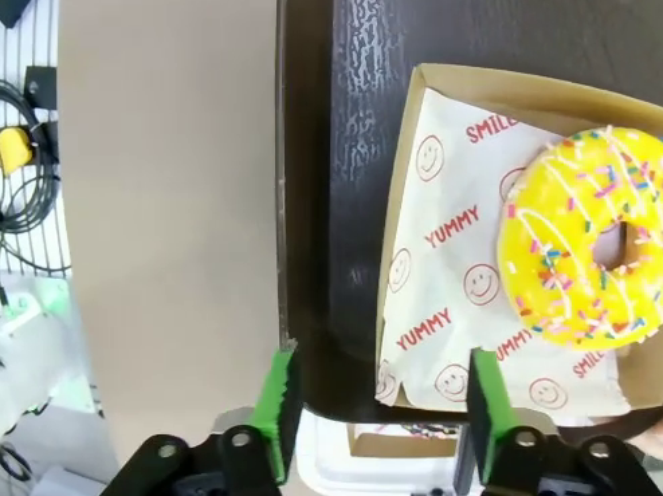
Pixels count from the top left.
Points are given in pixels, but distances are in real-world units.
How far would I have to move to get from the spot at <408, 492> to the spot at <163, 294> in a straight line? Use a full sentence. -> The straight-line distance between the spot at <408, 492> and the spot at <163, 294> is 345 mm.
How far would I have to move to get from the spot at <32, 213> to the spot at <46, 384> in a straight line? Use a full sentence. -> The straight-line distance between the spot at <32, 213> and the spot at <46, 384> is 250 mm.
How far would I have to move to get from the spot at <46, 111> to the spot at <607, 445> in a straight line? Use a full sentence. -> The straight-line distance between the spot at <46, 111> and the spot at <607, 445> is 702 mm.
